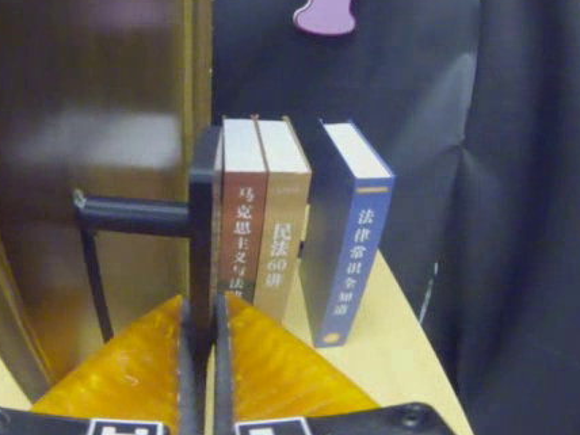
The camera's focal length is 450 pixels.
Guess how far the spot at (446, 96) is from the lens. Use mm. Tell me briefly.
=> The estimated depth of the spot at (446, 96) from the camera is 912 mm.
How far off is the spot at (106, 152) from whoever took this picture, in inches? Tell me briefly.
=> The distance from the camera to the spot at (106, 152) is 6.3 in.
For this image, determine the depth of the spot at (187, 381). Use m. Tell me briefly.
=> In camera coordinates, the spot at (187, 381) has a depth of 0.101 m.
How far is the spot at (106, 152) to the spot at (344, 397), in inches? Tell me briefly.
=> The spot at (106, 152) and the spot at (344, 397) are 5.3 in apart.
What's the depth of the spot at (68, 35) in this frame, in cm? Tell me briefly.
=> From where the picture was taken, the spot at (68, 35) is about 11.1 cm away.
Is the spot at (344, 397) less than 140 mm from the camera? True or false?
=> True.
